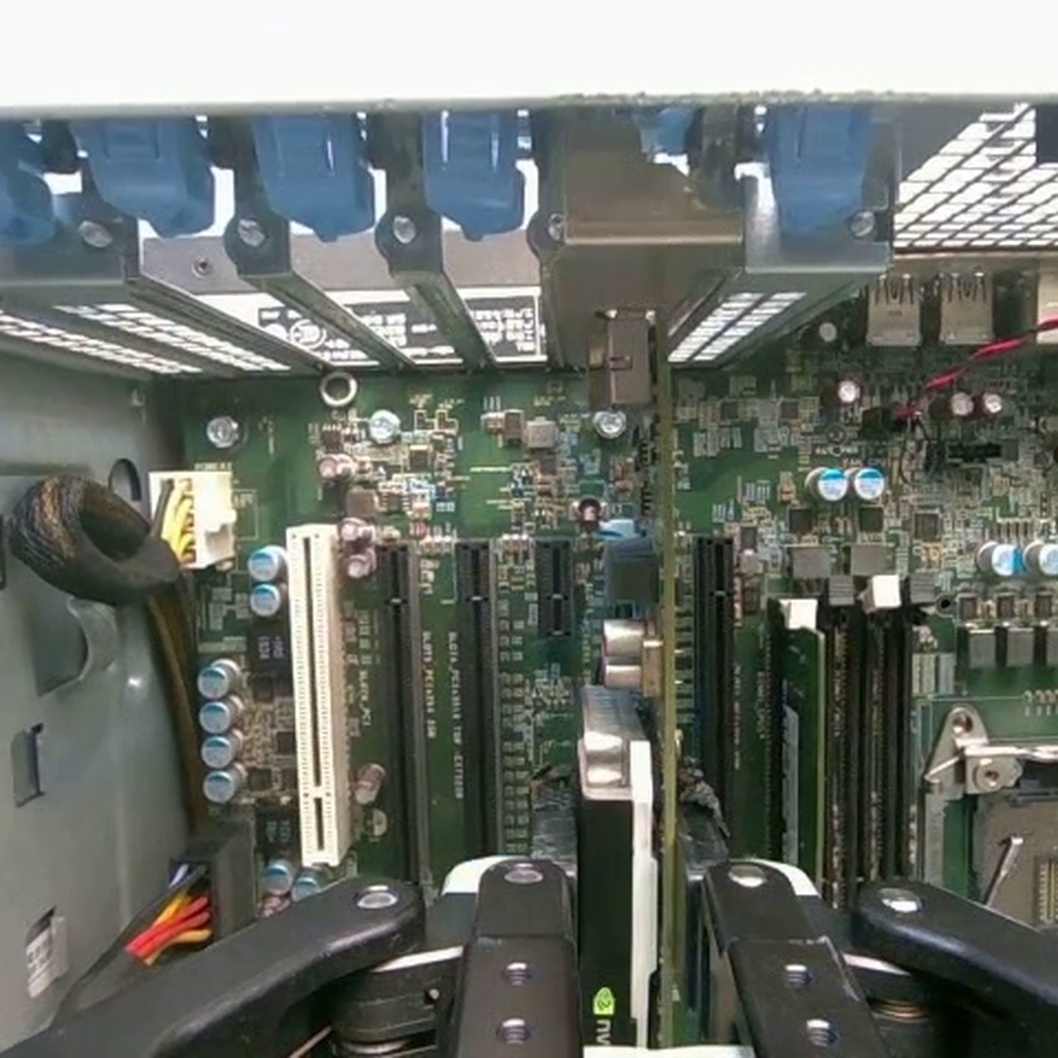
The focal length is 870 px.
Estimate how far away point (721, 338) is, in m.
0.18
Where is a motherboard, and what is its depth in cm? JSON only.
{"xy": [468, 463], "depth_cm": 22.6}
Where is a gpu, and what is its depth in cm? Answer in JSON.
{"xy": [618, 860], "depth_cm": 12.8}
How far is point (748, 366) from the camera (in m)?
0.23
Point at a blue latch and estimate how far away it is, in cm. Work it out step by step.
Pixel: (314, 166)
Edges: (264, 184), (367, 164)
Apparent span = √((367 − 264)² + (184 − 164)²) = 105 px
Physical span ≈ 1.2 cm
Depth = focal length × physical span ÷ apparent span = 870 × 1.2 ÷ 105 = 9.9 cm
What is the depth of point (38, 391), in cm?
17.3
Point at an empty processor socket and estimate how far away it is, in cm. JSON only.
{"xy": [1052, 849], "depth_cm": 23.3}
